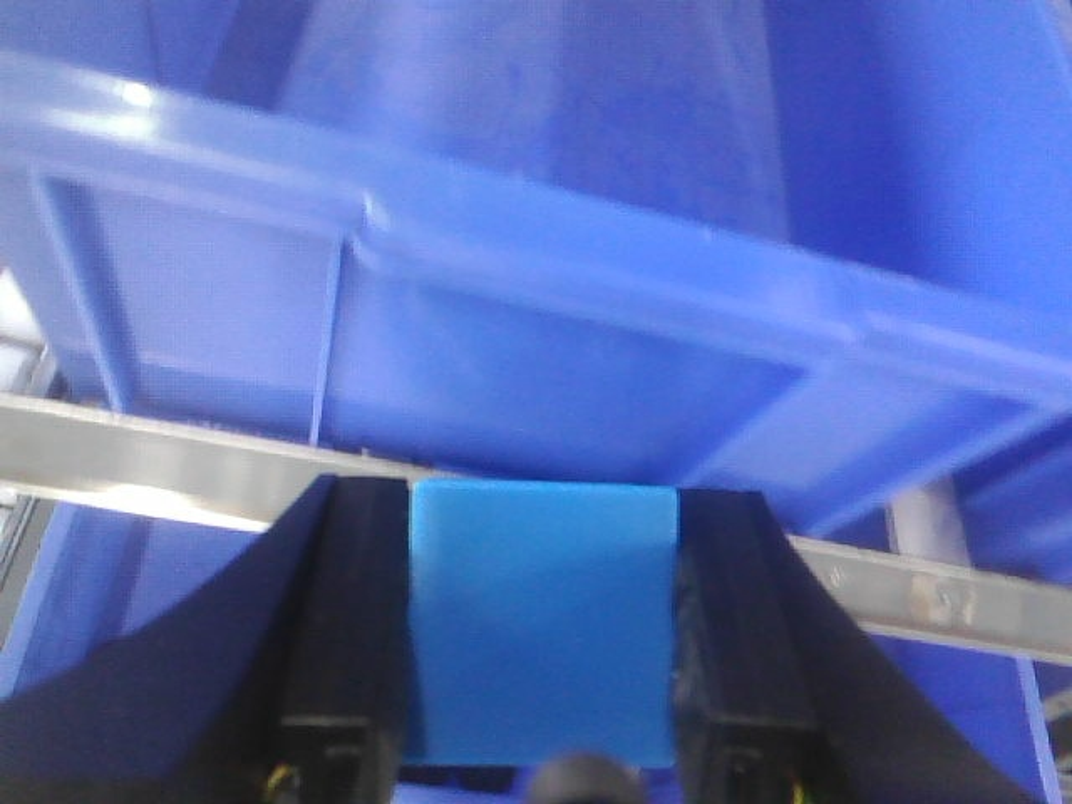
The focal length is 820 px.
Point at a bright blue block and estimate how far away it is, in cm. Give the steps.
Pixel: (545, 578)
Edges: (540, 760), (545, 485)
Size in pixels = √((545 − 540)² + (760 − 485)²) = 275 px
True size ≈ 3.7 cm
Distance from the camera = focal length × true size ÷ size in pixels = 820 × 3.7 ÷ 275 = 11.0 cm
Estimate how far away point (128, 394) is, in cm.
29.7
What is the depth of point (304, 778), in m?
0.077
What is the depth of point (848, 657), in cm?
8.3
